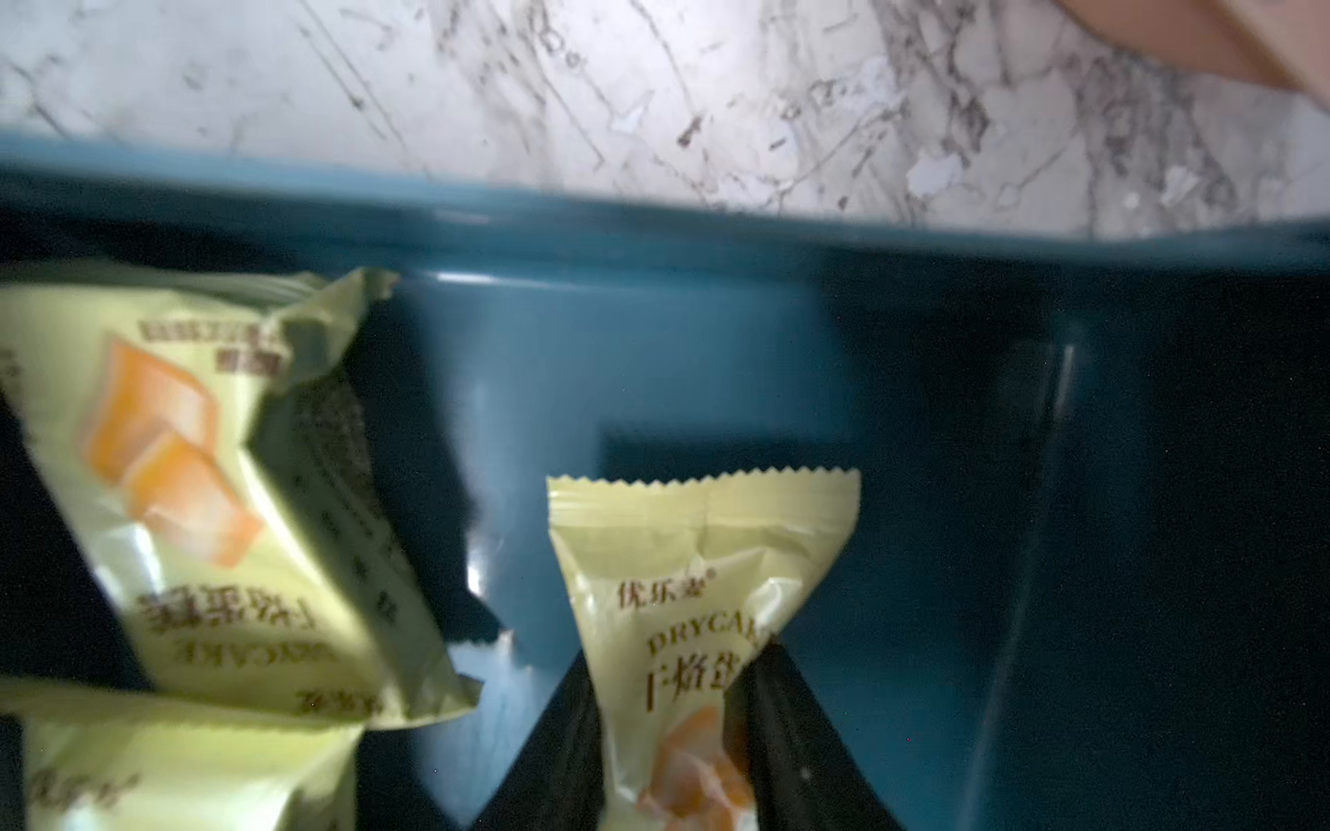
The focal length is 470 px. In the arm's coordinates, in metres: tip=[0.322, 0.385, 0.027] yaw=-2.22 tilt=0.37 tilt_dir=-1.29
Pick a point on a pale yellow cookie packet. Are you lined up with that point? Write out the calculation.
Pale yellow cookie packet: at (131, 763)
Where the gripper would land: (671, 678)
Offset right in the picture ≈ -0.080 m
Offset up in the picture ≈ 0.010 m (as if seen from straight overhead; perspective puts the point's pixel below the landing spot)
Picture right, in the arm's axes = (cos(yaw), sin(yaw)) = (cos(-2.22), sin(-2.22)) = (-0.605, -0.797)
Picture up, in the arm's axes = (-sin(yaw), cos(yaw)) = (0.797, -0.605)
Move = offset right × picture right + offset up × picture up = -0.080 × (-0.605, -0.797) + 0.010 × (0.797, -0.605) = (0.056, 0.058) m
Goal = tip + move = (0.322, 0.385) + (0.056, 0.058) = (0.378, 0.443) m
Length of the move = √(0.056² + 0.058²) = 0.081 m
Lined up (within 0.02 m)? 0.081 ≥ 0.02, so no
